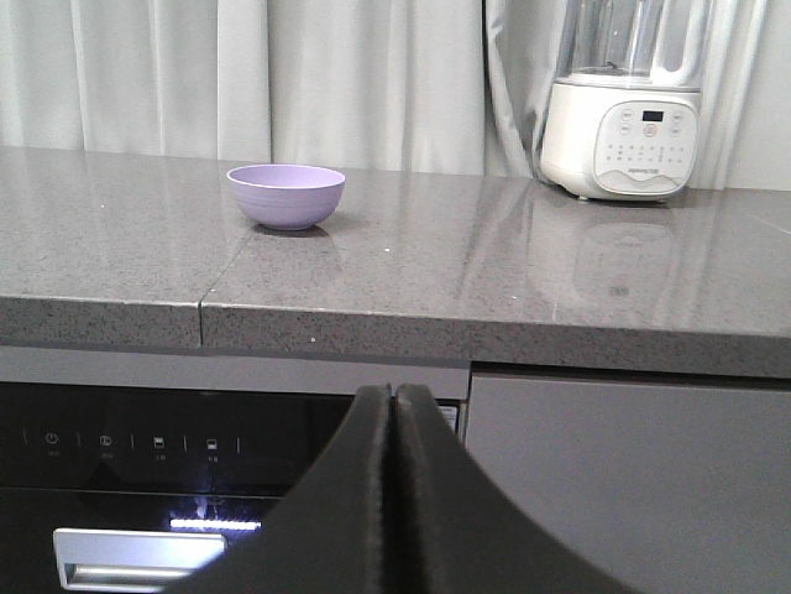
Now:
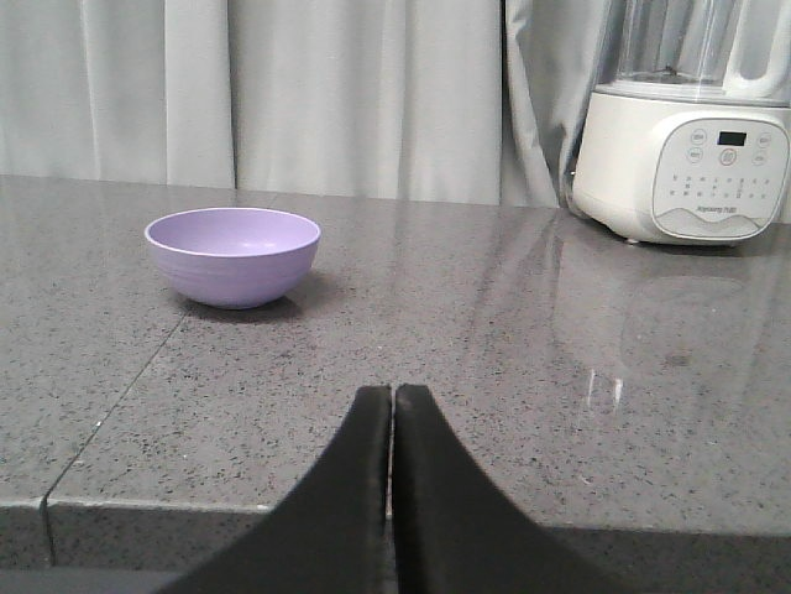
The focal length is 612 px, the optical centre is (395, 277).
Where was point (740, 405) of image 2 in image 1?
[621, 279]
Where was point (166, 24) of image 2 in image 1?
[219, 31]
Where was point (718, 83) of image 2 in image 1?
[646, 74]
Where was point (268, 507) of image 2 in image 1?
[324, 309]
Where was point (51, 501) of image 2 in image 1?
[203, 304]
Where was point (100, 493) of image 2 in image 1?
[230, 301]
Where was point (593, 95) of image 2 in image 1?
[554, 85]
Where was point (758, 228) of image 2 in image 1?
[676, 185]
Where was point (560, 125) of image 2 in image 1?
[532, 111]
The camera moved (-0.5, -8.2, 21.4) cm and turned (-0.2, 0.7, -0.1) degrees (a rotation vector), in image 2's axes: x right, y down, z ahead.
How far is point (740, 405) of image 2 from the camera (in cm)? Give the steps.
Match in image 1: (621, 279)
Lens distortion: small
Without the rotation = (621, 279) rotated by (0.2, -0.7, 0.1) degrees = (613, 277)
Shift in y = 277 - 405 = -128 px
Pixels from centre = 277 - 277 = 0 px
Depth = (focal length * move down - pixels from centre * move ahead) / shift = (612 * (-8.2) - 0 * 21.4) / (-128) = (-5018.4 - 0) / (-128) = -5018.4 / (-128) = 39.2 cm
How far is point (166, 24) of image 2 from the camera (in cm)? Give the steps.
Match in image 1: (219, 31)
Lens distortion: small
Without the rotation = (219, 31) rotated by (0.2, -0.7, 0.1) degrees = (211, 27)
Shift in x = 211 - 166 = 45 px
Pixels from centre = 211 - 395 = -184 px
Depth = (focal length * move right - pixels from centre * move ahead) / shift = (612 * (-0.5) - (-184) * 21.4) / 45 = (-306 - (-3937.6)) / 45 = 3631.6 / 45 = 80.7 cm
